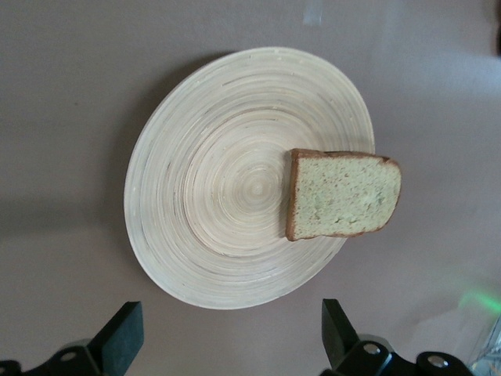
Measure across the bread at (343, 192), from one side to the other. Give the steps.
Actual size ≈ 11.2 cm
Edges: (341, 237), (346, 151)
Apparent size = sqrt((346 - 341)^2 + (237 - 151)^2) = 86 px
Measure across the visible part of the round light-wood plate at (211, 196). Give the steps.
Actual size ≈ 29.0 cm
Edges: (202, 306), (287, 49)
Apparent size = sqrt((287 - 202)^2 + (306 - 49)^2) = 271 px
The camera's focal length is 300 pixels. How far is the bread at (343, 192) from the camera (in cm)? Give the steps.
Depth = focal length * actual size / apparent size = 300 * 11.2 / 86 = 39.1 cm
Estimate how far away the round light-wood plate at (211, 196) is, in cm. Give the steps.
Depth = focal length * actual size / apparent size = 300 * 29.0 / 271 = 32.1 cm
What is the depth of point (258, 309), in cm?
45.3
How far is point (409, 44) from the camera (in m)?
0.391
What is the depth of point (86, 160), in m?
0.275
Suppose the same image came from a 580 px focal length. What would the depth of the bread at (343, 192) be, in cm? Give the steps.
Depth = focal length * actual size / apparent size = 580 * 11.2 / 86 = 75.5 cm
